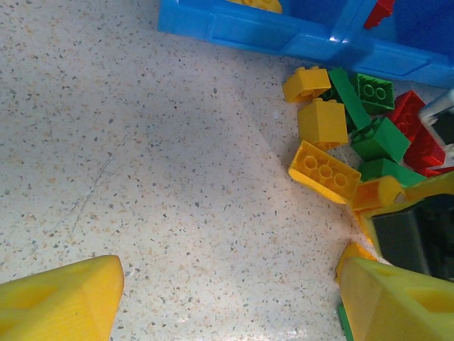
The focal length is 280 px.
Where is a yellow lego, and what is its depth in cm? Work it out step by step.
Pixel: (314, 168)
Opposite edges: (294, 157), (355, 191)
Size in pixels = √((355 - 294)² + (191 - 157)²) = 70 px
Physical size ≈ 6.7 cm
Distance from the camera = focal length · physical size / size in pixels = 280 · 6.7 / 70 = 26.8 cm
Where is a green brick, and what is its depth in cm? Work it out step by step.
Pixel: (380, 140)
Opposite edges: (365, 128), (397, 162)
Size in pixels = √((397 - 365)² + (162 - 128)²) = 47 px
Physical size ≈ 4.5 cm
Distance from the camera = focal length · physical size / size in pixels = 280 · 4.5 / 47 = 26.8 cm
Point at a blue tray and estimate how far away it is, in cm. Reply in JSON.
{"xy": [410, 47], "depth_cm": 26.7}
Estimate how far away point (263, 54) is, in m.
0.278
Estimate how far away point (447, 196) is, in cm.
17.1
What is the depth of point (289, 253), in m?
0.249
